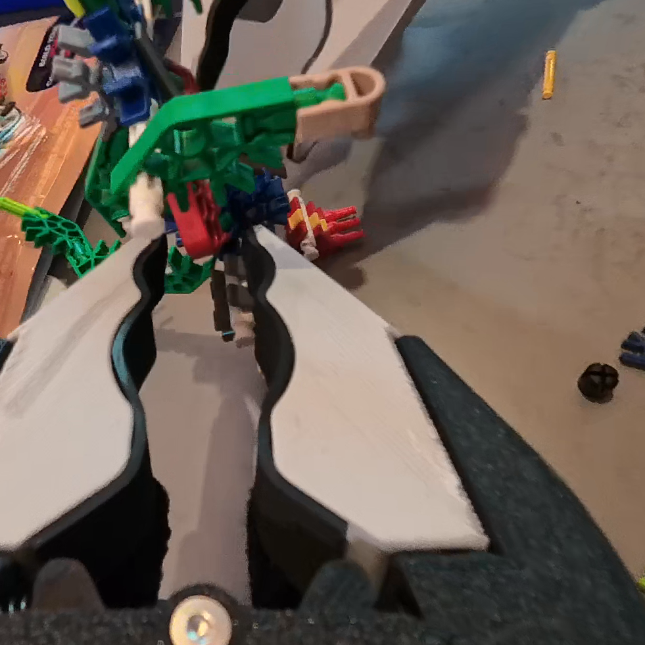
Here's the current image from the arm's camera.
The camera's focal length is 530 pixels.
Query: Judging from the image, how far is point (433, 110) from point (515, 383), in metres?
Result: approximately 0.129 m
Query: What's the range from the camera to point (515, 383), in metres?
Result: approximately 0.196 m
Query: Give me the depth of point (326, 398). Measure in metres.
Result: approximately 0.085 m
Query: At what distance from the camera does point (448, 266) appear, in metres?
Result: approximately 0.217 m
